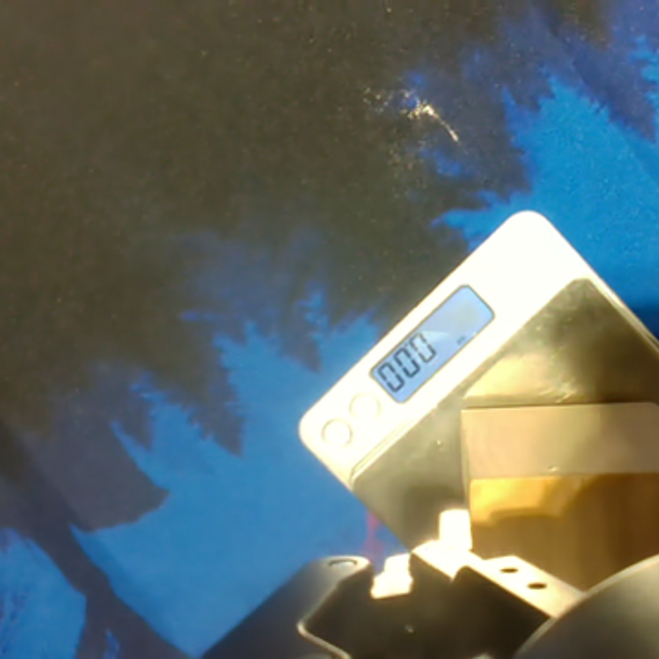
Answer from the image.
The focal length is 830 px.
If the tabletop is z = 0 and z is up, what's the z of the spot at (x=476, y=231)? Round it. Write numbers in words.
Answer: Zero inches.
